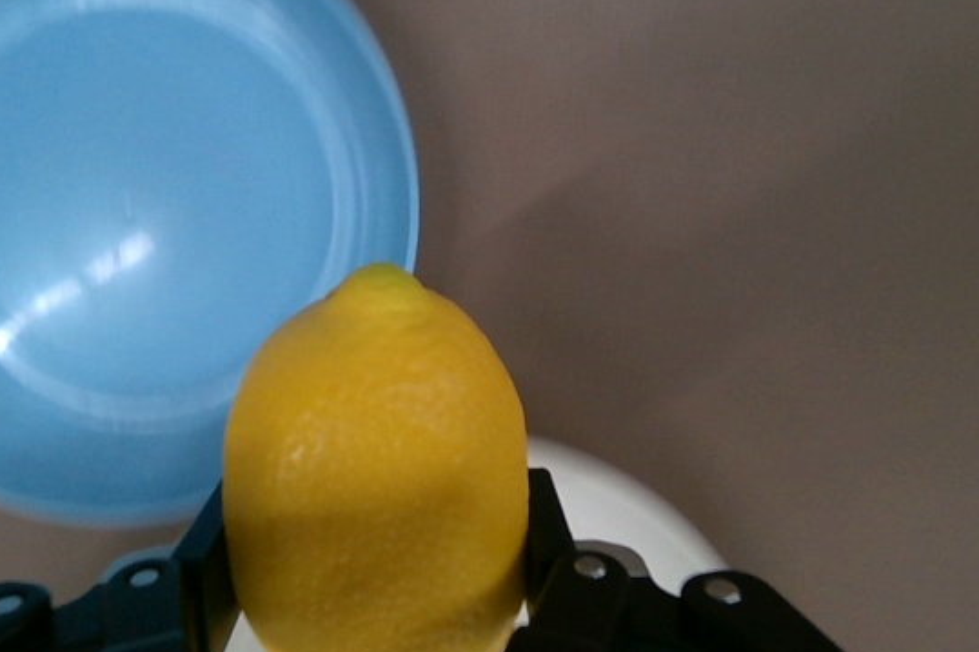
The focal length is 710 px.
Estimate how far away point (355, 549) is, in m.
0.111
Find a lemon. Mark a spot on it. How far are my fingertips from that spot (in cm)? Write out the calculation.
Where the fingertips would meet: pixel (385, 500), depth: about 16.4 cm
Lemon: pixel (376, 485), depth: about 11.1 cm
Ahead = object depth - fingertip depth = 11.1 - 16.4 = -5.3 cm
Right of the fingertips: about 0.2 cm
Down from the fingertips: about -2.2 cm
Straight-line distance = sqrt(ahead^2 + right^2 + down^2) = sqrt((-5.3)^2 + 0.2^2 + (-2.2)^2) = 5.7 cm
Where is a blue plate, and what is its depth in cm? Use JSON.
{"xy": [129, 133], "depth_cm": 22.8}
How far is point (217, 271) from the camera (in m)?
0.231
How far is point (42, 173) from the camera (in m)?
0.227
